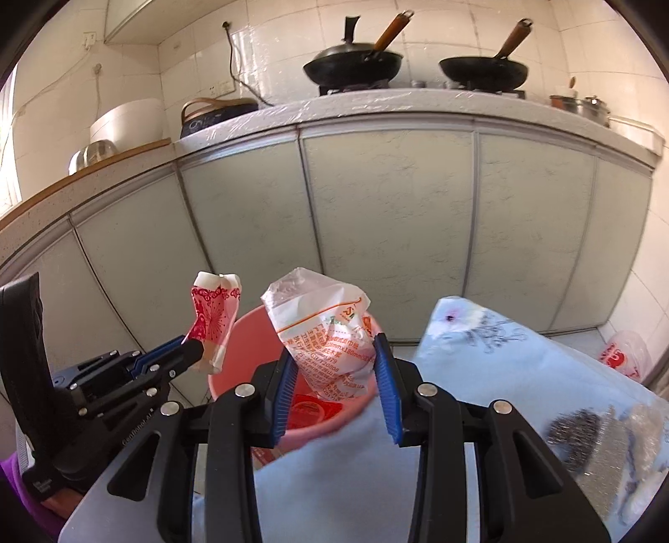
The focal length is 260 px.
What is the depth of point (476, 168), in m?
0.474
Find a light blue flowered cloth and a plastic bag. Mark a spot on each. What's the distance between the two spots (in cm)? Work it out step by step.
Light blue flowered cloth: at (347, 487), depth ~ 16.6 cm
Plastic bag: at (319, 319), depth ~ 11.1 cm
Gap in the image plane ~ 16.2 cm
Depth gap = 16.6 - 11.1 = 5.5 cm
Distance = sqrt(gap in the image plane**2 + depth gap**2) = sqrt(16.2**2 + 5.5**2) = 17.1 cm
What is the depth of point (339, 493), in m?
0.161
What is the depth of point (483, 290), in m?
0.645
